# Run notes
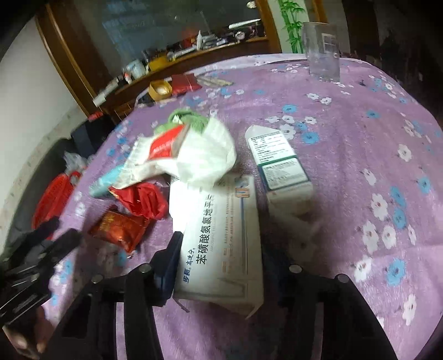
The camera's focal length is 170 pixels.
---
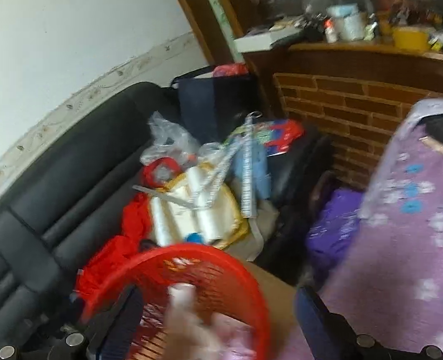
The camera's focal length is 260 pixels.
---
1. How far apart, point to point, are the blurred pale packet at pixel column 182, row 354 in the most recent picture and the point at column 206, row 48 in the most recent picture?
1226mm
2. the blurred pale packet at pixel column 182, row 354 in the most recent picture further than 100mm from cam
yes
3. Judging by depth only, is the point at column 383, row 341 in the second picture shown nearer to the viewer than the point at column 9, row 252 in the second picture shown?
yes
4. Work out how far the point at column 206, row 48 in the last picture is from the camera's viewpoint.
1130mm
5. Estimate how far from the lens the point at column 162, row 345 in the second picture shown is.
242mm
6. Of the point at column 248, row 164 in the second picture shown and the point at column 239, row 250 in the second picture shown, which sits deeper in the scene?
the point at column 248, row 164 in the second picture shown
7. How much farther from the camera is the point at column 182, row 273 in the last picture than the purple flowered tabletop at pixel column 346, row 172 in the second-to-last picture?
143mm
